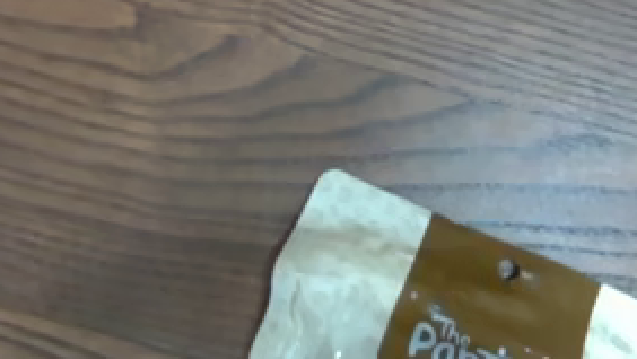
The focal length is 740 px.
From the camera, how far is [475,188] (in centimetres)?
27.8

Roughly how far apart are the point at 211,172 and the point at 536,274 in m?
0.13

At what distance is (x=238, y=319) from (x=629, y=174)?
0.526ft

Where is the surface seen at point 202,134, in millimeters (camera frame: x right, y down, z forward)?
(-44, -17, 289)

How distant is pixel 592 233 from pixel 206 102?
0.16 meters

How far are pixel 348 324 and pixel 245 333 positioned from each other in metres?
0.04

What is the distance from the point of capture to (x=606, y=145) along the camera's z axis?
276 millimetres

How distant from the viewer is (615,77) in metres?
0.28

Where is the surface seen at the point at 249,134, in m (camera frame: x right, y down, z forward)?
(-0.025, -0.017, 0.287)

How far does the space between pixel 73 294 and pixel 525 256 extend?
0.564 feet

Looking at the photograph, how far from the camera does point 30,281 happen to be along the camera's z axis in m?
0.29

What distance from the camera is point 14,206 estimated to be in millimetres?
292

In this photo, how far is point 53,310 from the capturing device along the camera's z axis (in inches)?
11.30

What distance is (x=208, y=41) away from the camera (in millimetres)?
292

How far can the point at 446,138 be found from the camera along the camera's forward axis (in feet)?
0.92

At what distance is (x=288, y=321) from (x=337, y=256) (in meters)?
0.03

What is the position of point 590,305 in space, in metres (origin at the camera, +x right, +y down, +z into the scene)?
(0.104, 0.048, 0.268)

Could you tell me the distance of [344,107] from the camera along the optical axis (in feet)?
0.94
